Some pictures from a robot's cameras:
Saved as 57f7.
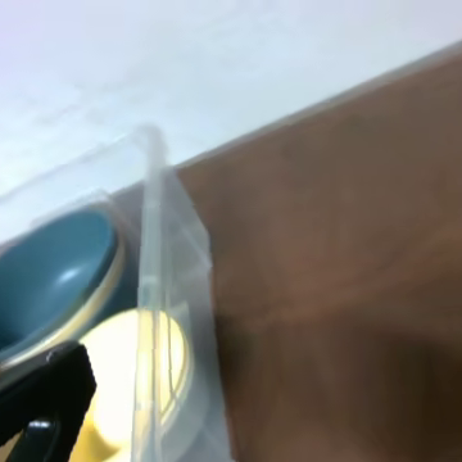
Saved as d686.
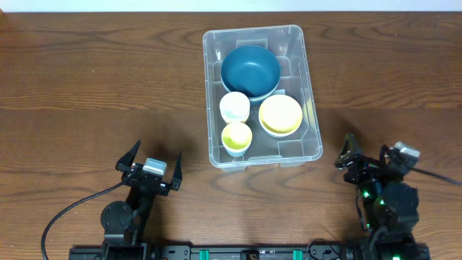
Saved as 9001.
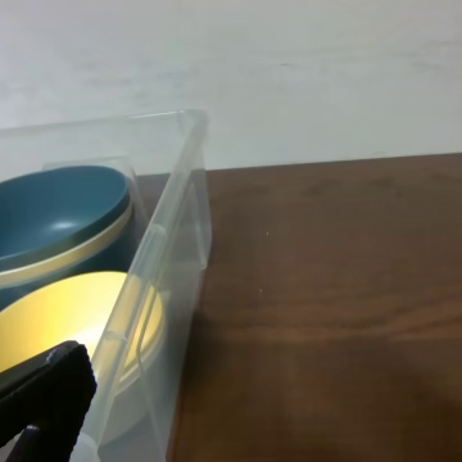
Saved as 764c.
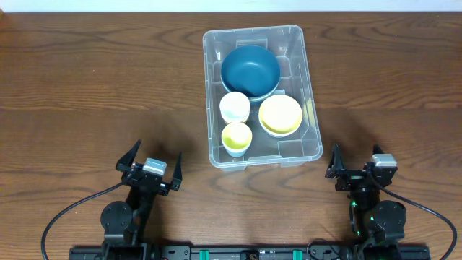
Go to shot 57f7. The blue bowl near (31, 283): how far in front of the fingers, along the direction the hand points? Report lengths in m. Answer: 0.283 metres in the pointing direction.
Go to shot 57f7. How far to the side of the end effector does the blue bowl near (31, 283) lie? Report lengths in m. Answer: Close to 0.257 metres left.
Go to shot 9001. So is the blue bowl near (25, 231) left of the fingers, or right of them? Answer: Confirmed: left.
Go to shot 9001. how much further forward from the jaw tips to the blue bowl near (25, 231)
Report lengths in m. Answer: 0.286 metres along the approach axis.
